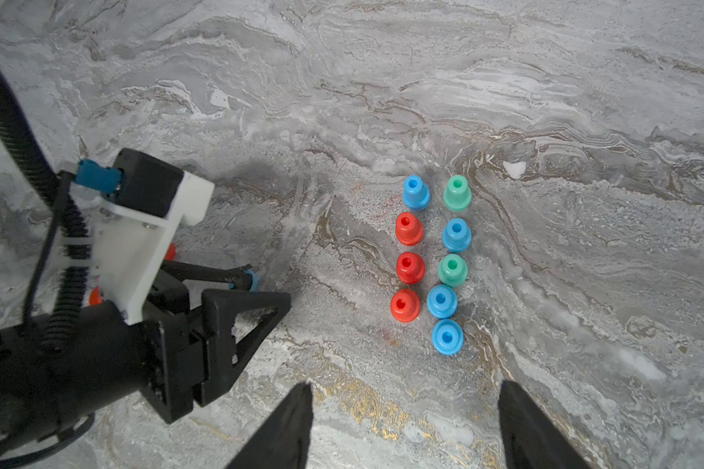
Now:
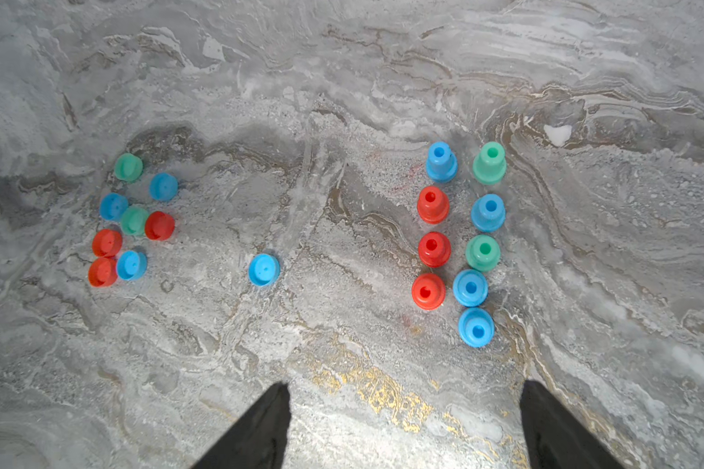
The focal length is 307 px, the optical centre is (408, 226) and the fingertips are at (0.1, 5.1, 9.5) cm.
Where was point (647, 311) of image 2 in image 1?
[596, 319]
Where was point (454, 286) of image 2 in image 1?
[428, 300]
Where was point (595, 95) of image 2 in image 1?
[544, 137]
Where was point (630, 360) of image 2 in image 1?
[584, 363]
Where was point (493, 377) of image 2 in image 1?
[464, 383]
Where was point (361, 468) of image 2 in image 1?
out of view
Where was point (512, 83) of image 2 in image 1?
[475, 127]
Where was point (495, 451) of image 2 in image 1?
[468, 455]
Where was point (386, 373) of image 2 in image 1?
[367, 384]
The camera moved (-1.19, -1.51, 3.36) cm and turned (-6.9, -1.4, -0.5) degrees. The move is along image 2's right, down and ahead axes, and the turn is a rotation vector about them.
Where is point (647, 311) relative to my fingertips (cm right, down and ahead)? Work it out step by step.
Match in image 1: (596, 319)
Lens distortion: small
Without the rotation = (596, 319) rotated by (6.9, 1.4, 0.5) degrees = (600, 283)
Parallax in x = 600 − 647 = -47 px
Pixels from centre = 600 − 408 = 192 px
Depth = (focal length × move right − pixels from centre × move ahead) / parallax = (307 × (-1.19) − 192 × 3.36) / (-47) = (-365.33 − 645.12) / (-47) = -1010.45 / (-47) = 21.5 cm
Right of the camera ≈ 16.9 cm
Down from the camera ≈ 5.6 cm
Offset = (right, down, depth) − fingertips = (16.9, 5.6, 21.5) − (0.1, 5.1, 9.5) = (16.8, 0.5, 12.0) cm
Would closing now pinch that exact spot? no
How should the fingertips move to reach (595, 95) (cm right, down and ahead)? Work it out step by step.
Match in image 1: (544, 137)
Lens distortion: small
Without the rotation = (544, 137) rotated by (6.9, 1.4, 0.5) degrees = (560, 95)
Parallax in x = 560 − 595 = -35 px
Pixels from centre = 560 − 408 = 152 px
Depth = (focal length × move right − pixels from centre × move ahead) / parallax = (307 × (-1.19) − 152 × 3.36) / (-35) = (-365.33 − 510.72) / (-35) = -876.05 / (-35) = 25.0 cm
Right of the camera ≈ 15.3 cm
Down from the camera ≈ -9.9 cm
Offset = (right, down, depth) − fingertips = (15.3, -9.9, 25.0) − (0.1, 5.1, 9.5) = (15.2, -15.0, 15.5) cm
Would closing now pinch that exact spot? no
